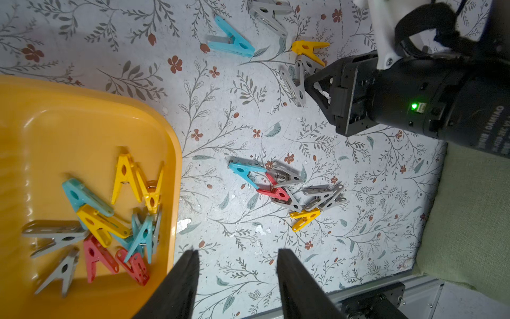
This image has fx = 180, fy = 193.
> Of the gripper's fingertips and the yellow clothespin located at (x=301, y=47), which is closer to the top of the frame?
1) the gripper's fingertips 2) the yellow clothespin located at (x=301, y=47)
2
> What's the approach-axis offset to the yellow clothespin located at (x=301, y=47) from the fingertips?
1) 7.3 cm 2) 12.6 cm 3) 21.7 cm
3
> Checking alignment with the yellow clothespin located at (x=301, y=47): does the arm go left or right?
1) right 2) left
1
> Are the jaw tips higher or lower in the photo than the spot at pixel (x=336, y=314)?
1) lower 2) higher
2
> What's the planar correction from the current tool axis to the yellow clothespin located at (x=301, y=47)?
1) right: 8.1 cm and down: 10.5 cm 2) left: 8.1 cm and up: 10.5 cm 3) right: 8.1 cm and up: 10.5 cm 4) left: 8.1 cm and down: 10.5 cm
3
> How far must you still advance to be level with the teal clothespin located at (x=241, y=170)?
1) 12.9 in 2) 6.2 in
2
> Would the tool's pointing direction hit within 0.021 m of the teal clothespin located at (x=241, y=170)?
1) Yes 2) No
2
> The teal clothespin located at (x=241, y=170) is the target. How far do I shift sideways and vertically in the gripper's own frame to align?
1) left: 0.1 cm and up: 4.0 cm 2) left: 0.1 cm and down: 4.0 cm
2
